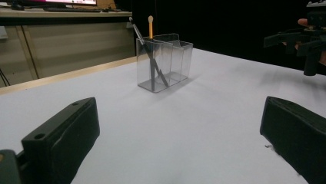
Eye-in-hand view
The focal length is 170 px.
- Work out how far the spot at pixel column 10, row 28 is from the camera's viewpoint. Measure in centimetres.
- Around 106.5 cm
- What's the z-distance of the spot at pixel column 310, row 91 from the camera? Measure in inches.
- Around 15.4 in
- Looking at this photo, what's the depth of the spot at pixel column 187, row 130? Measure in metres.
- Around 0.242 m
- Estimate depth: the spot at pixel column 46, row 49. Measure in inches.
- Around 50.5 in
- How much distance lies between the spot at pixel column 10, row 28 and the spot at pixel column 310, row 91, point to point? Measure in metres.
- Around 1.543 m
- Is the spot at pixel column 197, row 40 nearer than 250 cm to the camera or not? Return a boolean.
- True
